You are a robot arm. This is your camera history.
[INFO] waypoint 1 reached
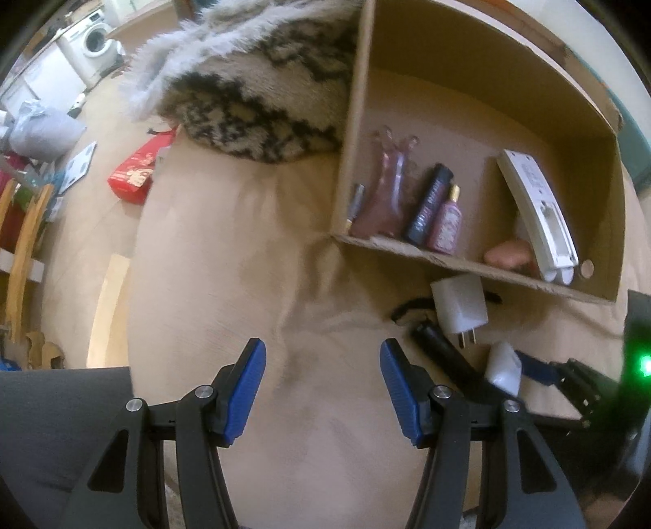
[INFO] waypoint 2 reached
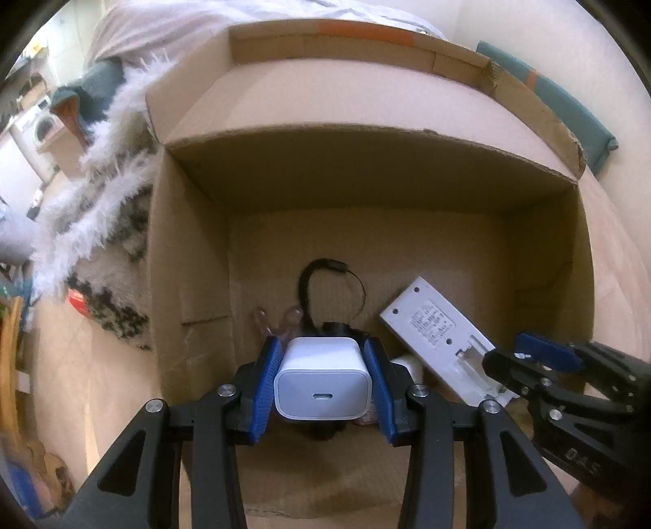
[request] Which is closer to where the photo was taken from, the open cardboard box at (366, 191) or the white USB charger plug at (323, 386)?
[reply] The white USB charger plug is the nearer one.
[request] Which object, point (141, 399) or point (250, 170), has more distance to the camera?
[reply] Point (141, 399) is the more distant one.
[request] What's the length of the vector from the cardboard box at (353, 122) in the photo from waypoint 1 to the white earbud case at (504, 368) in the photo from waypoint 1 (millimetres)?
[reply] Looks like 186 millimeters.
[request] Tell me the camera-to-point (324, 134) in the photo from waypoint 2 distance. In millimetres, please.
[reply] 96 millimeters, roughly.
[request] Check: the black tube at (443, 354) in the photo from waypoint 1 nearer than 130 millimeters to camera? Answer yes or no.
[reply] No.
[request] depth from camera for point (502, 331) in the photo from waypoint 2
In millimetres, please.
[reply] The depth is 197 millimeters.
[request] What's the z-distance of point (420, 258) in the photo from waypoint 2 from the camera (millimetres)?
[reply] Looks like 195 millimeters.
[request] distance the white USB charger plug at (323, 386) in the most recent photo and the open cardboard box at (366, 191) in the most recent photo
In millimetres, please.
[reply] About 126 millimeters apart.
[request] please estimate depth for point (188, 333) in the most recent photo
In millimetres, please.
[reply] About 111 millimeters from the camera.
